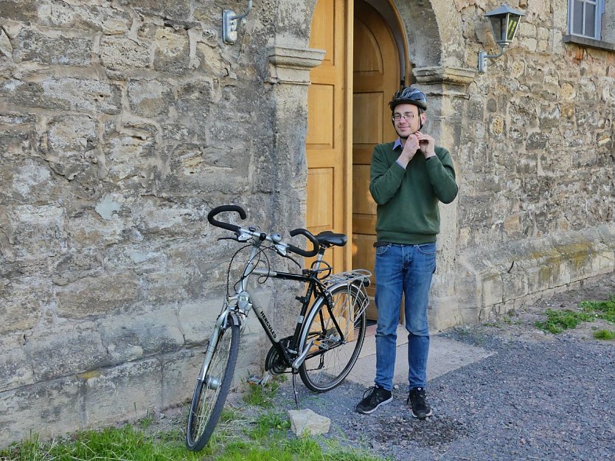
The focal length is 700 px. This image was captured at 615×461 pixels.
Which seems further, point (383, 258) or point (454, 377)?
point (454, 377)

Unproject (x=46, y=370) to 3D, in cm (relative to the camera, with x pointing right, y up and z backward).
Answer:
(-132, -71, -354)

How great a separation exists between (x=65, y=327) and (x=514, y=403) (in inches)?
106

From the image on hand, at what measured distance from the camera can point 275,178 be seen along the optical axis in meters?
4.56

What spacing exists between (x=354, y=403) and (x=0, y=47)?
277 cm

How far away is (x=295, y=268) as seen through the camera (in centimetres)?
475

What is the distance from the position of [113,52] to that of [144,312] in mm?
1451

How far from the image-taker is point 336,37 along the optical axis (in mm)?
5242

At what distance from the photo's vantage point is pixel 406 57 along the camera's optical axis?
5.92 meters

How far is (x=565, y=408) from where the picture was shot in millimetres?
4289

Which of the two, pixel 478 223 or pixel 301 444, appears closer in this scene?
pixel 301 444

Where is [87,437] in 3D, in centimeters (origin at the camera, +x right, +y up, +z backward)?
(-112, -105, -357)

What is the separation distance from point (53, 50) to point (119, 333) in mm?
1525

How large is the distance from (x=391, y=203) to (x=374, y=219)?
200 cm

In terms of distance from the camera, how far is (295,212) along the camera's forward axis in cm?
462

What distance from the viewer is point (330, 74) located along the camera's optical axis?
5211 millimetres

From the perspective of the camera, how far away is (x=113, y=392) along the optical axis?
12.3 feet

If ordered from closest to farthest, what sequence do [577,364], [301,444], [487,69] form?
1. [301,444]
2. [577,364]
3. [487,69]

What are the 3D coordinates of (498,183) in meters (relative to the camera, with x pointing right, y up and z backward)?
(1.80, 0.45, -6.62)

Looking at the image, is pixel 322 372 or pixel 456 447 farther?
pixel 322 372

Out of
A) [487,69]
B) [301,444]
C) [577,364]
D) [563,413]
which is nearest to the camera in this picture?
[301,444]

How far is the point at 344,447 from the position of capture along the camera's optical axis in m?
3.60

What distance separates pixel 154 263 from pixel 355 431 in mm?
1478
